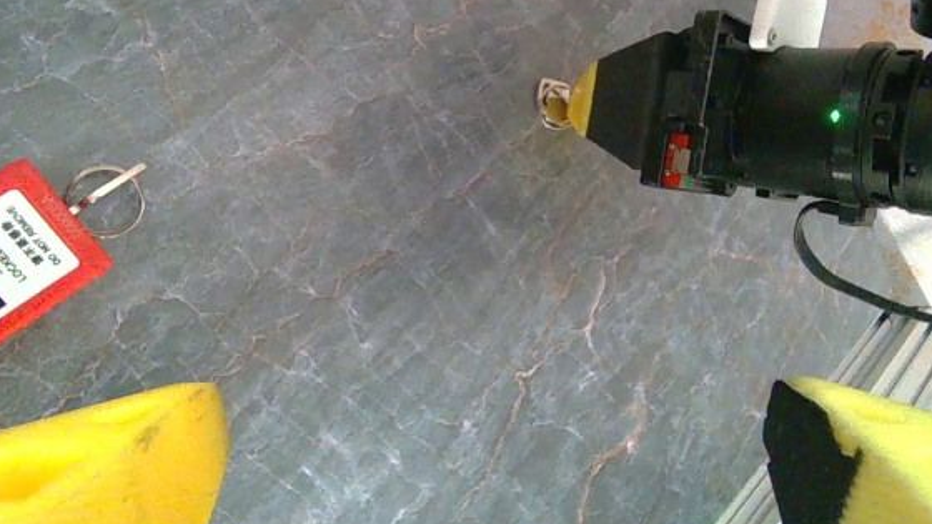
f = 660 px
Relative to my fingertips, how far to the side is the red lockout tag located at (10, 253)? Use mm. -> 130 millimetres to the left
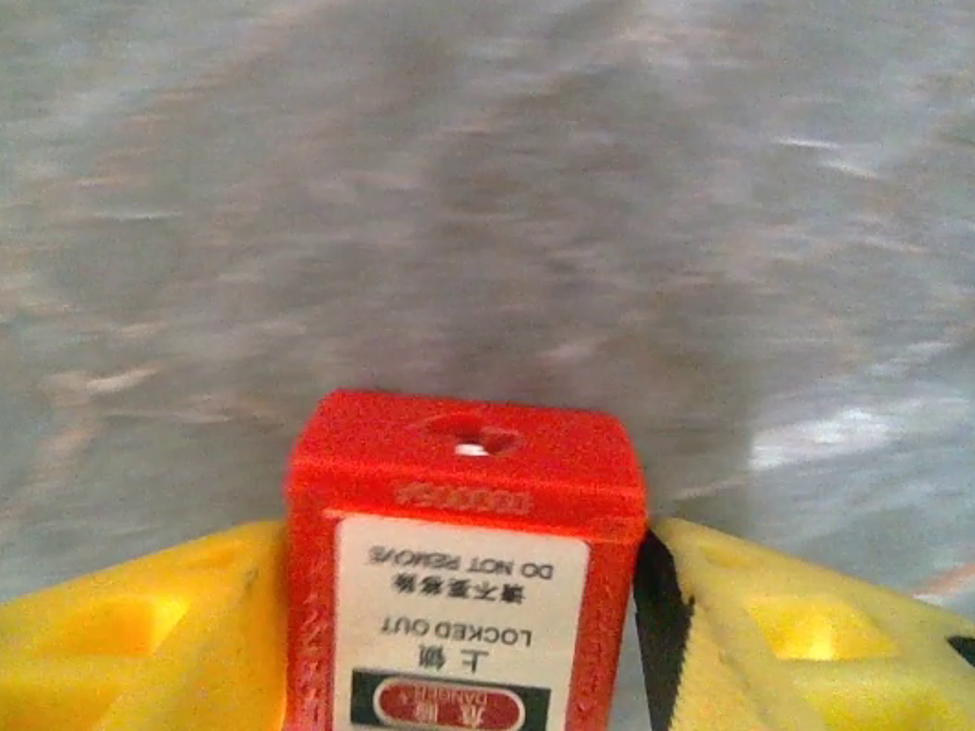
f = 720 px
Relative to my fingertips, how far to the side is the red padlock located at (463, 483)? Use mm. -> 1 millimetre to the left
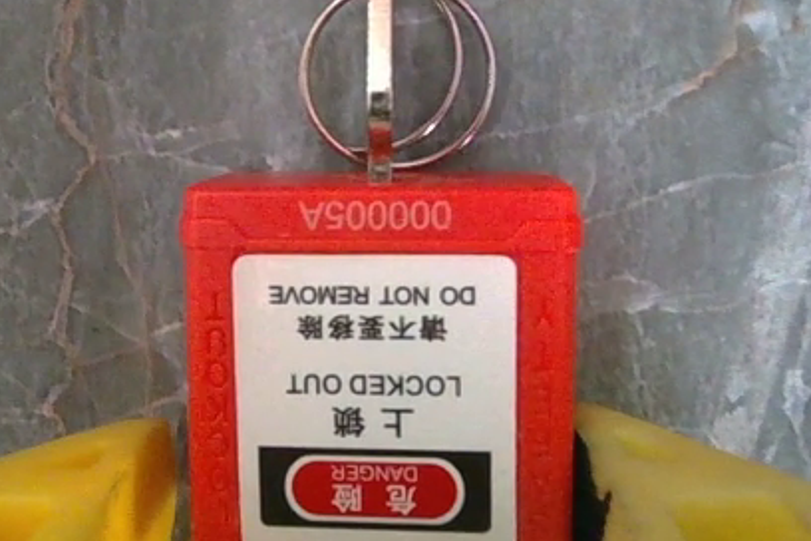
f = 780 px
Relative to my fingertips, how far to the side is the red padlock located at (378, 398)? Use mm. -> 3 millimetres to the right
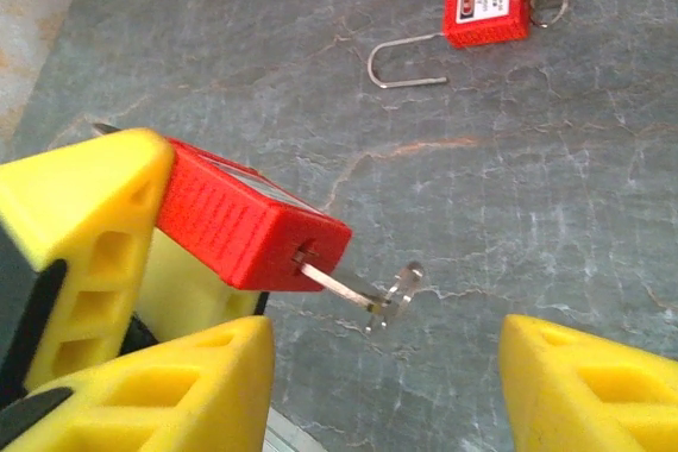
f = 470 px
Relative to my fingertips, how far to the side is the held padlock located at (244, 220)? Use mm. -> 31 millimetres to the left
